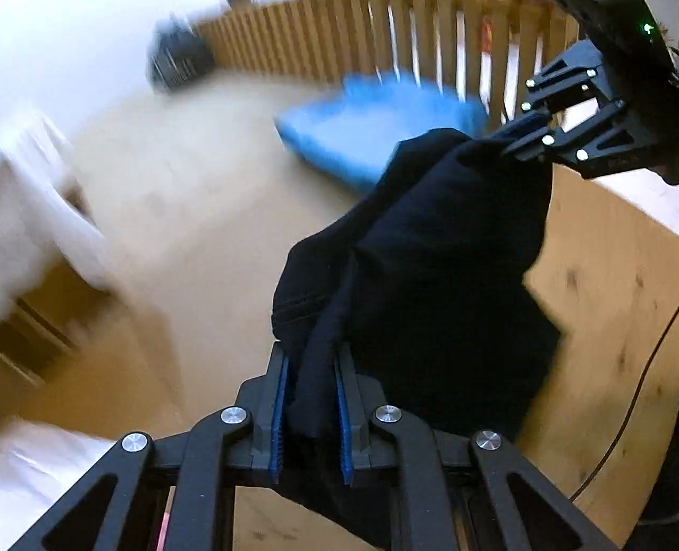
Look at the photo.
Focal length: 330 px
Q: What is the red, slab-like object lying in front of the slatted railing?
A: The slab-like object in front of the railing is blue rather than red, and its exact identity is unclear.
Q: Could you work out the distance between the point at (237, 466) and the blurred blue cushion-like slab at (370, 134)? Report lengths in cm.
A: A string stretched from the point at (237, 466) to the blurred blue cushion-like slab at (370, 134) would measure 48.7 centimetres.
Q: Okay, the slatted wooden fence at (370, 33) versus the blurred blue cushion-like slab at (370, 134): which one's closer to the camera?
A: Of the two, the slatted wooden fence at (370, 33) and the blurred blue cushion-like slab at (370, 134), the one nearest the camera is the blurred blue cushion-like slab.
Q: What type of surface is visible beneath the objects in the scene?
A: The objects are above or upon a light brown wooden surface.
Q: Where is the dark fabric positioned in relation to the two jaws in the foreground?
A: Between the two jaws
